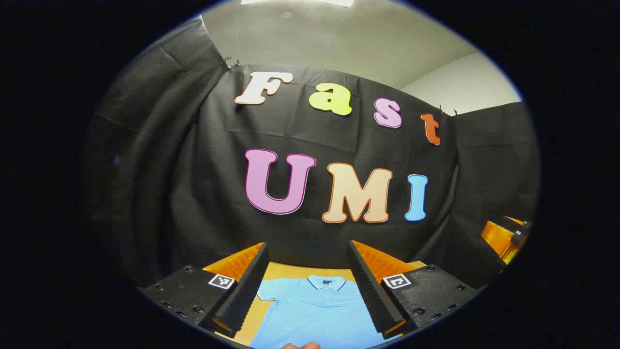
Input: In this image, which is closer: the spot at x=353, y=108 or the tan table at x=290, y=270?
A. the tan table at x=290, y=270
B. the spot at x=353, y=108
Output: A.
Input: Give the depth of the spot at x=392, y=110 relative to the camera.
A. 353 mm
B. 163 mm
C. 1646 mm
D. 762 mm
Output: D.
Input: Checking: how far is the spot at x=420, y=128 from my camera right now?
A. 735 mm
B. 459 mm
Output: A.
